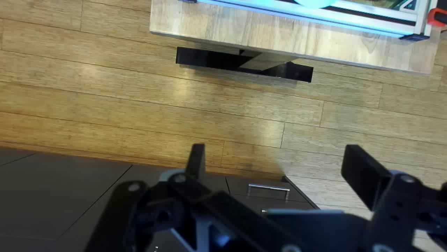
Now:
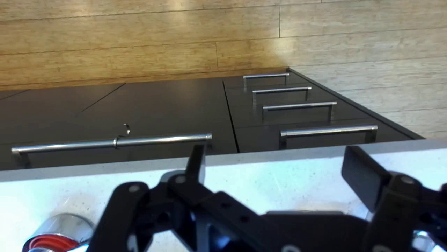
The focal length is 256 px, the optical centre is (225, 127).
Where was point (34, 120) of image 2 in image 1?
[50, 206]
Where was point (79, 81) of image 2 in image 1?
[85, 152]
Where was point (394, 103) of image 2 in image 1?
hidden
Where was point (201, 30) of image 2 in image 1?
[213, 128]
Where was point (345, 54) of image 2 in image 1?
[335, 172]
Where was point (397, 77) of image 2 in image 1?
hidden
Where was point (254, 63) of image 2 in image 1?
[255, 166]
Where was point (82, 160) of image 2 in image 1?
out of view
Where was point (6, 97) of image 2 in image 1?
[13, 161]
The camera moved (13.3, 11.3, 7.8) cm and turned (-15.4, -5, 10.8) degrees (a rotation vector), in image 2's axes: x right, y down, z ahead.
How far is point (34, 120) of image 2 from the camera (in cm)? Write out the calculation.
In image 1: (50, 206)
Lens distortion: small
Corrected for the turn = (50, 206) rotated by (15.4, 5, -10.8) degrees = (99, 159)
Parallax in x = 99 − 34 = 65 px
Pixels from centre = 99 − 225 = -126 px
Depth = (focal length × move right − pixels from centre × move ahead) / parallax = (256 × 13.3 − (-126) × 7.8) / 65 = (3404.8 − (-982.8)) / 65 = 4387.6 / 65 = 67.5 cm
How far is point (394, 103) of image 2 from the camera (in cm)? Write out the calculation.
In image 1: hidden, so can't triangulate
Estimated depth ≈ 138.0 cm
